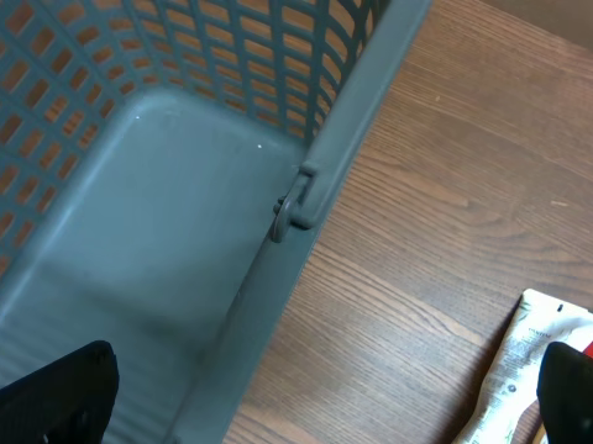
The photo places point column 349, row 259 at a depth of 41.3 cm.
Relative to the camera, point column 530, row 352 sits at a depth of 33.9 cm.
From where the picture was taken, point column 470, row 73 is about 46.6 cm away.
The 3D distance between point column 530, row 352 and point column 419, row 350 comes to 9.8 cm.
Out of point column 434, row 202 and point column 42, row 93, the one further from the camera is point column 434, row 202.
